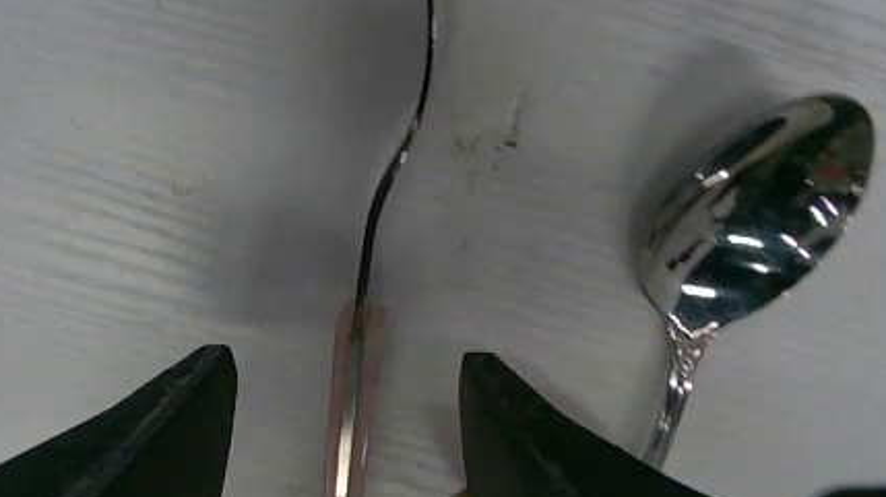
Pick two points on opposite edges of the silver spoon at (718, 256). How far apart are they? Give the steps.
True size ~ 2.6 cm
Edge pixels: (658, 209), (773, 299)
Apparent size = sqrt((773 - 658)**2 + (299 - 209)**2) = 146 px
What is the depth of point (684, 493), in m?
0.082
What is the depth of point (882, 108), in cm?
14.1
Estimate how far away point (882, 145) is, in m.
0.144
